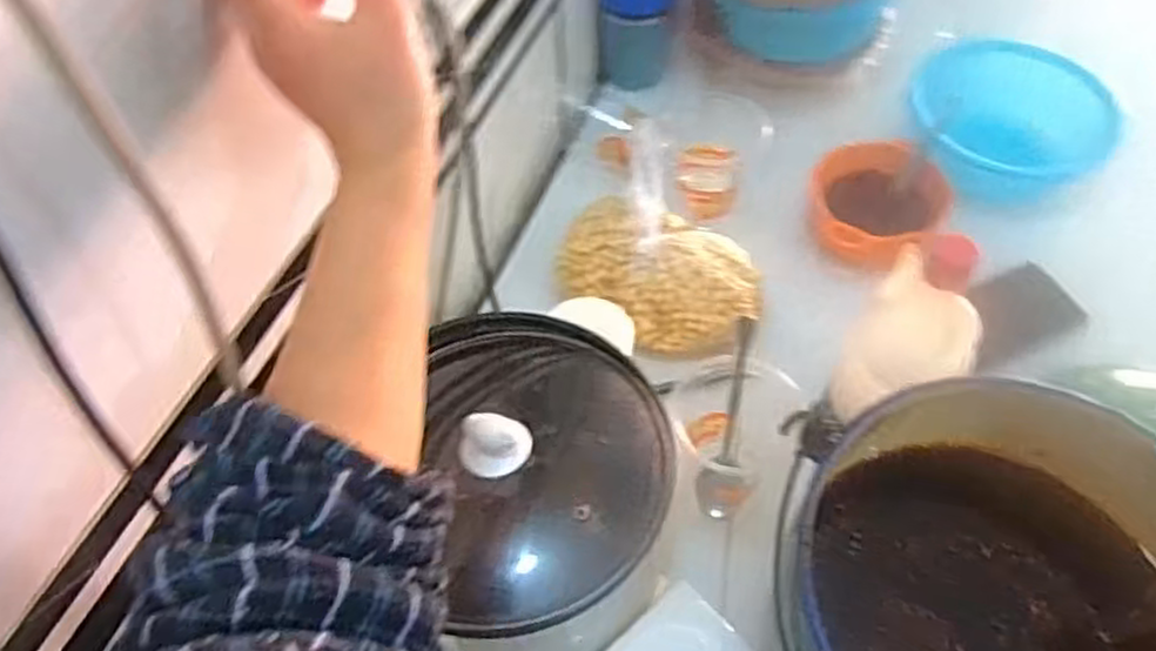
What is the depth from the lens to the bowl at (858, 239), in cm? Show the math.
Edges: (808, 203), (952, 203)
Real size across the view ≈ 13.3 cm
Size in the image = 952 - 808 = 144 px
Focal length ≈ 860 px
Depth = focal length × real size / size in the image = 860 × 13.3 / 144 = 79.4 cm
